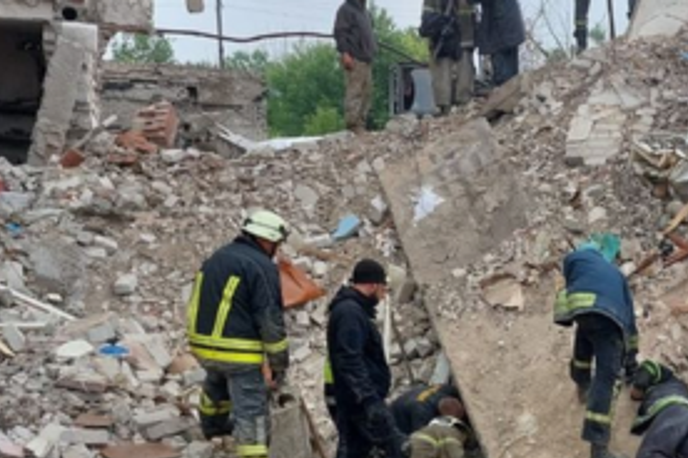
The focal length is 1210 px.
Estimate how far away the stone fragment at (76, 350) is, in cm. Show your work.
Endpoints: (54, 354), (92, 345)
True size ≈ 26.6 cm
Size in the image = √((92 - 54)² + (354 - 345)²) = 39 px
Distance = focal length · true size / size in the image = 1210 · 26.6 / 39 = 825.3 cm
